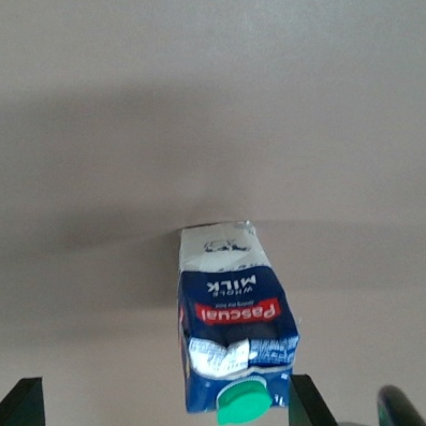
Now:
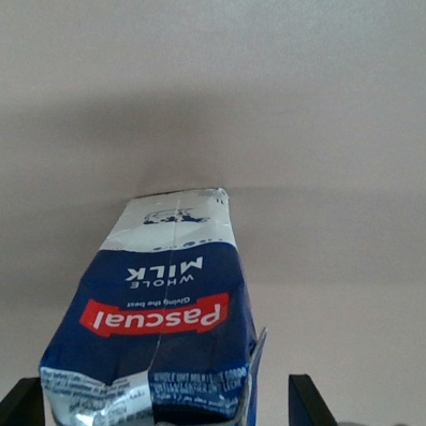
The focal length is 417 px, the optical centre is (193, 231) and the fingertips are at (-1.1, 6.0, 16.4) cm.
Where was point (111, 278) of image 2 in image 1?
[199, 289]
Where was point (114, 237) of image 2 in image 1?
[187, 261]
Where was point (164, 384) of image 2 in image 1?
[256, 346]
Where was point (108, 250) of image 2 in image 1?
[189, 271]
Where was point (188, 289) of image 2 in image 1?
[250, 296]
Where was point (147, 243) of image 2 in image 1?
[213, 265]
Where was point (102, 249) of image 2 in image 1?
[184, 270]
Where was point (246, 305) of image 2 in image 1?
[287, 304]
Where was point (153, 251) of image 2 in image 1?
[219, 271]
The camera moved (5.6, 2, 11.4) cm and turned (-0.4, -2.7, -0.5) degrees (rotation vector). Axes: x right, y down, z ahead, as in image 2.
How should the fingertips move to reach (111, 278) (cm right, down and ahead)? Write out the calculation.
Same point in image 1: (199, 289)
Lens distortion: small
With the camera's turn undone = (199, 289) rotated by (0.4, 2.7, 0.5) degrees = (218, 286)
Disparity in x = 218 - 111 = 107 px
Pixels from centre = 218 - 193 = 25 px
Depth = (focal length · move right - pixels from centre · move ahead) / disparity = (417 · 5.6 - 25 · 11.4) / 107 = (2335.2 - 285) / 107 = 2050.2 / 107 = 19.2 cm
Right of the camera = (x - centre x) · depth / focal length = (111 - 193) · 19.2 / 417 = -3.8 cm
Down from the camera = (y - centre y) · depth / focal length = (278 - 231) · 19.2 / 417 = 2.2 cm
From the fingertips = (right, down, depth) - fingertips = (-3.8, 2.2, 19.2) - (-1.1, 6.0, 16.4) = (-2.7, -3.8, 2.8) cm
Between the fingers? no
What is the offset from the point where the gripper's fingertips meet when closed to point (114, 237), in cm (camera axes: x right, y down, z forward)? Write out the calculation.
Same point in image 1: (187, 261)
Lens distortion: small
With the camera's turn undone = (187, 261) rotated by (0.4, 2.7, 0.5) degrees = (206, 258)
Disparity in x = 206 - 114 = 92 px
Pixels from centre = 206 - 193 = 13 px
Depth = (focal length · move right - pixels from centre · move ahead) / disparity = (417 · 5.6 - 13 · 11.4) / 92 = (2335.2 - 148.2) / 92 = 2187 / 92 = 23.8 cm
Right of the camera = (x - centre x) · depth / focal length = (114 - 193) · 23.8 / 417 = -4.5 cm
Down from the camera = (y - centre y) · depth / focal length = (237 - 231) · 23.8 / 417 = 0.3 cm
From the fingertips = (right, down, depth) - fingertips = (-4.5, 0.3, 23.8) - (-1.1, 6.0, 16.4) = (-3.4, -5.7, 7.4) cm
Between the fingers? no
